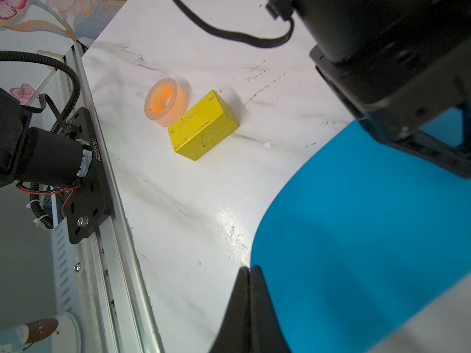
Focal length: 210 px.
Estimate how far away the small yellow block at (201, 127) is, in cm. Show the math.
Actual size ~ 4.0 cm
Endpoints: (187, 111), (215, 144)
Size in pixels = sqrt((215 - 187)**2 + (144 - 111)**2) = 43 px
Depth = focal length * actual size / size in pixels = 210 * 4.0 / 43 = 19.5 cm
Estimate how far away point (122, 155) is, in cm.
27.2
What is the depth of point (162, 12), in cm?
32.8
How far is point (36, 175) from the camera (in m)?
0.24
